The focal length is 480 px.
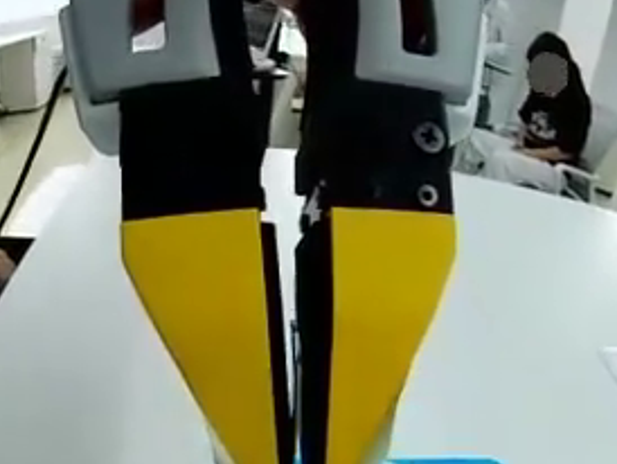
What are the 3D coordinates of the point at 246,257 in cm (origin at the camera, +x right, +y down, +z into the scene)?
(-0.9, 0.4, 7.3)

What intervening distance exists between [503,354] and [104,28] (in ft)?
1.295

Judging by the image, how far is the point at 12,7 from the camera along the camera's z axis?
3533 millimetres

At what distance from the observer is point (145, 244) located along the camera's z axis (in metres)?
0.071

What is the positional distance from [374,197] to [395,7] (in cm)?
3.9

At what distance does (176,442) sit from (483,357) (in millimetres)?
257

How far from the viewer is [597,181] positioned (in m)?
1.942

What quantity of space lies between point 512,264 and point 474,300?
4.77 inches

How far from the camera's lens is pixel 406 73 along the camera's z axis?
0.082 m

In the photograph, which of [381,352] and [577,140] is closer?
[381,352]

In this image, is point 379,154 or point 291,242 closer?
point 379,154

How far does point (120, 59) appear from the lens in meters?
0.076

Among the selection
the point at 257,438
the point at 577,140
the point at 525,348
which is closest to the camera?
the point at 257,438

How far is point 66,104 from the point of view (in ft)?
12.460

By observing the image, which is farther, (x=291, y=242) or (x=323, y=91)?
(x=291, y=242)

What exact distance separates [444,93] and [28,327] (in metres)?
0.358

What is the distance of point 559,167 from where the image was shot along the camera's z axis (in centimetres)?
195.5

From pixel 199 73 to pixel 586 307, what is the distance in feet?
1.763

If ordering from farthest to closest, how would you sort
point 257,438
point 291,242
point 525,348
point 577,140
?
point 577,140, point 291,242, point 525,348, point 257,438

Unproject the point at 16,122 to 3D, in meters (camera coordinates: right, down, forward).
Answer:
(-2.325, -1.043, 3.337)

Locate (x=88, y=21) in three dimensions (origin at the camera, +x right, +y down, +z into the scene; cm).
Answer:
(-3.9, -4.1, 7.6)

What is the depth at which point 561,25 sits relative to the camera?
3.781m

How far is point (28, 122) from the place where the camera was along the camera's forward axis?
3323 mm
